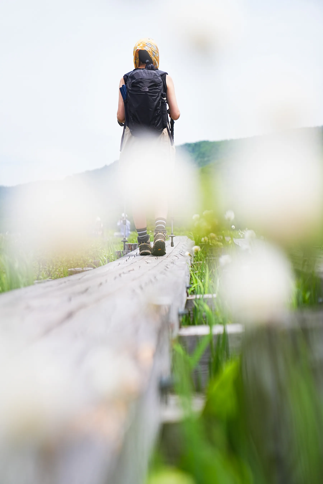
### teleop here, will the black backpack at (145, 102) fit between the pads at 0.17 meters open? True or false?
False

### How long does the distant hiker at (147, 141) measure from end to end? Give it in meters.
1.58

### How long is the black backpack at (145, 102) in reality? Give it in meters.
0.50

